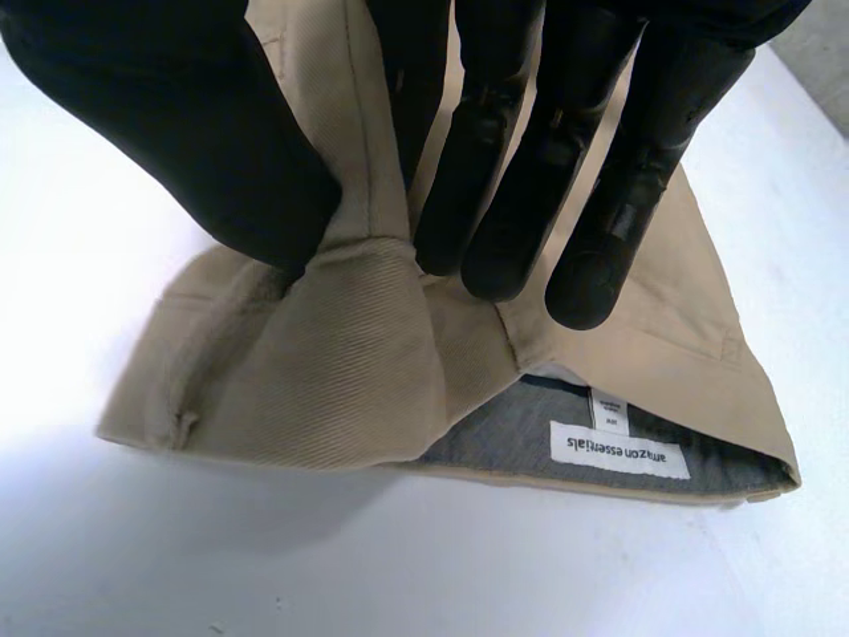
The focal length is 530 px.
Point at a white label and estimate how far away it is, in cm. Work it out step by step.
Location: (621, 447)
Edge pixels: (616, 471), (622, 436)
Apparent size = √((622 - 616)² + (471 - 436)²) = 36 px
Actual size ≈ 1.6 cm
Distance from the camera = focal length · actual size / apparent size = 530 · 1.6 / 36 = 23.6 cm
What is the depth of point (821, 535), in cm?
26.1
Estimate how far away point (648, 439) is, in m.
0.234
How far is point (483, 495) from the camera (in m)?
0.195
